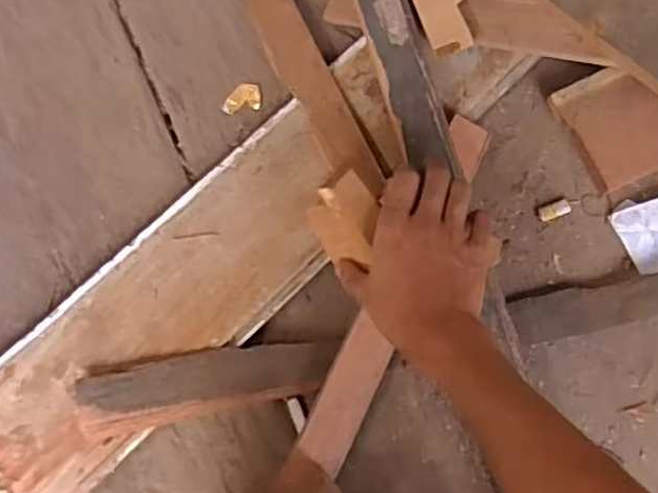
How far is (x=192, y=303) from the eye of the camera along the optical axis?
1.893 feet

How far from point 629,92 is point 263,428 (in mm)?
425

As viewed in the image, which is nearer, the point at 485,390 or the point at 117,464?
the point at 485,390

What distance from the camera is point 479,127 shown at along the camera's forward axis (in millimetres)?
582

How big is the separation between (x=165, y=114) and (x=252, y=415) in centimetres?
28.1

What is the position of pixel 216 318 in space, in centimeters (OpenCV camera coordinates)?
(-9.1, 5.8, 57.6)

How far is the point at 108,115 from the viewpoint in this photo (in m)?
0.630

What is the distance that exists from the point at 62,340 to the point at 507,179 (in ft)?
1.314

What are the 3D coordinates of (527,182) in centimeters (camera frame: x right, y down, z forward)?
(18.0, -5.8, 58.4)

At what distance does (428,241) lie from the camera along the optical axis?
0.459m

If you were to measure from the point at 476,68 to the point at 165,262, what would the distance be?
1.058ft

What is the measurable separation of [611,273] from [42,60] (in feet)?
1.829

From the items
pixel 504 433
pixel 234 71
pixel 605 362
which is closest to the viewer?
pixel 504 433

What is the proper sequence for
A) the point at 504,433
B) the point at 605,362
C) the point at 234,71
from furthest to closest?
the point at 234,71, the point at 605,362, the point at 504,433

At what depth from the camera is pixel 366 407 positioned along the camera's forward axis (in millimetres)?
559

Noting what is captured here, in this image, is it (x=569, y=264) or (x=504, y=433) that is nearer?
(x=504, y=433)

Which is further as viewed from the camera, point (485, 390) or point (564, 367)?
point (564, 367)

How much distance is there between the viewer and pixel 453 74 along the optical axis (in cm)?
58.4

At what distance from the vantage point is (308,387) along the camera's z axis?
0.572m

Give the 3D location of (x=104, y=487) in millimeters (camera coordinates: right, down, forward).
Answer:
(-178, 192, 580)

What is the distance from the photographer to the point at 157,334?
0.576 metres

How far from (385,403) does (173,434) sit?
6.93 inches

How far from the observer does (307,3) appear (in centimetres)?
63.1
